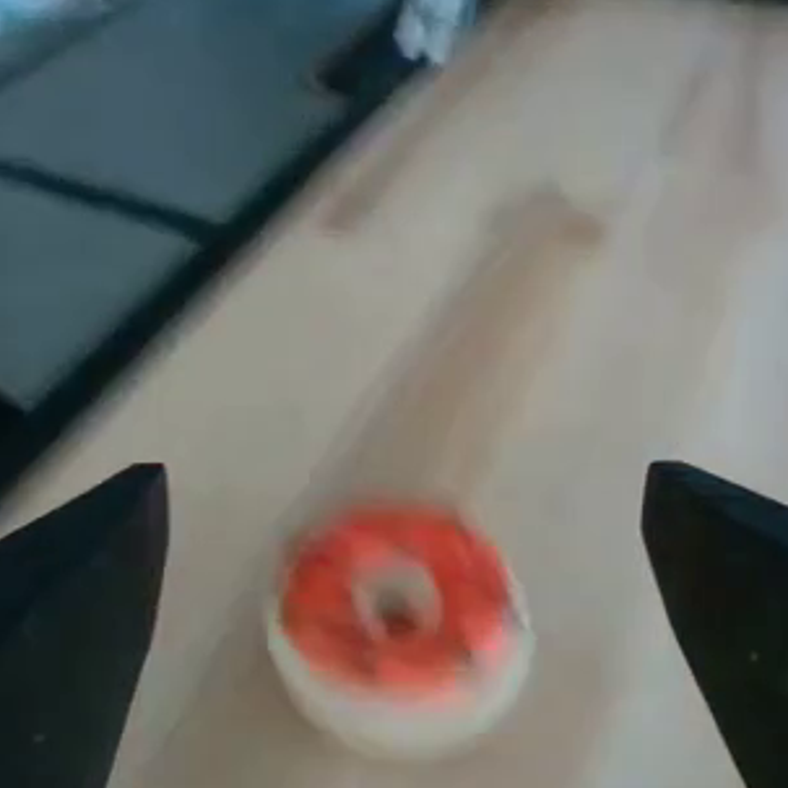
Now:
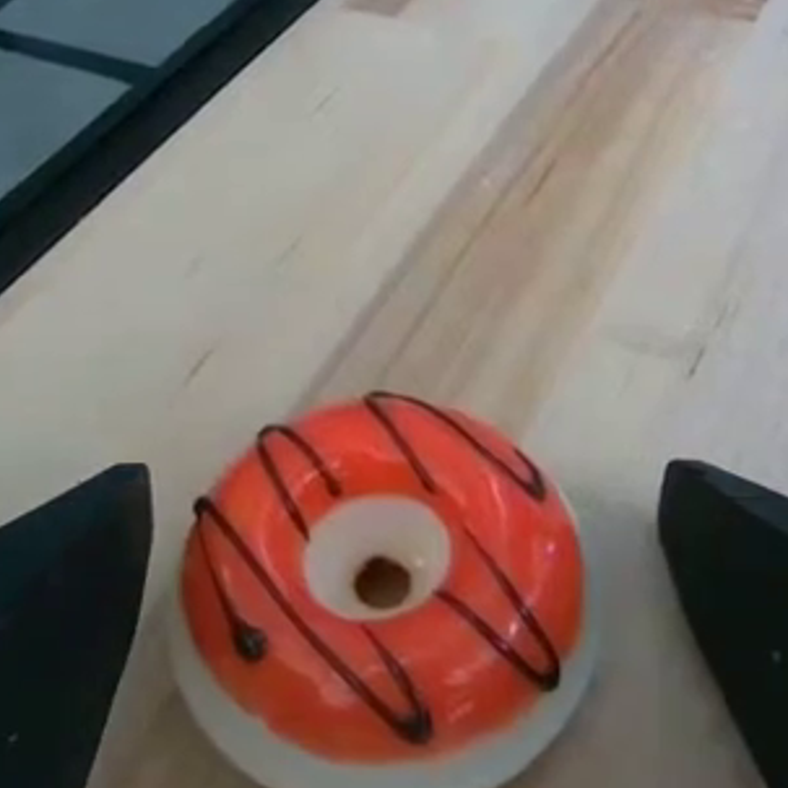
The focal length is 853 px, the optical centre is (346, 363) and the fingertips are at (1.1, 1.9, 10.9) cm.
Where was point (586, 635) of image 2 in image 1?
[513, 658]
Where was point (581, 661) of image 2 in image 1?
[511, 674]
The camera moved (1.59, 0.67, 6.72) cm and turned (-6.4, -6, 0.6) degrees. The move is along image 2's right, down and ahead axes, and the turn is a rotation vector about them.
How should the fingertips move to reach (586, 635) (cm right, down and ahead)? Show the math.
In image 1: (513, 658)
Lens distortion: small
With the camera's turn undone = (513, 658) rotated by (6.4, 6, -0.6) degrees = (604, 559)
Parallax in y = 559 - 635 = -76 px
Pixels from centre = 559 - 363 = 196 px
Depth = (focal length · move down - pixels from centre · move ahead) / parallax = (853 · 0.67 - 196 · 6.72) / (-76) = (571.51 - 1317.12) / (-76) = -745.61 / (-76) = 9.8 cm
Right of the camera = (x - centre x) · depth / focal length = (586 - 346) · 9.8 / 853 = 2.8 cm
Down from the camera = (y - centre y) · depth / focal length = (635 - 363) · 9.8 / 853 = 3.1 cm
From the fingertips = (right, down, depth) - fingertips = (2.8, 3.1, 9.8) - (1.1, 1.9, 10.9) = (1.7, 1.2, -1.1) cm
Between the fingers? yes
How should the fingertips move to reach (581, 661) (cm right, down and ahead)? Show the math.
In image 1: (511, 674)
Lens distortion: small
With the camera's turn undone = (511, 674) rotated by (6.4, 6, -0.6) degrees = (601, 574)
Parallax in y = 574 - 661 = -87 px
Pixels from centre = 574 - 363 = 211 px
Depth = (focal length · move down - pixels from centre · move ahead) / parallax = (853 · 0.67 - 211 · 6.72) / (-87) = (571.51 - 1417.92) / (-87) = -846.41 / (-87) = 9.7 cm
Right of the camera = (x - centre x) · depth / focal length = (581 - 346) · 9.7 / 853 = 2.7 cm
Down from the camera = (y - centre y) · depth / focal length = (661 - 363) · 9.7 / 853 = 3.4 cm
From the fingertips = (right, down, depth) - fingertips = (2.7, 3.4, 9.7) - (1.1, 1.9, 10.9) = (1.6, 1.5, -1.2) cm
Between the fingers? maybe
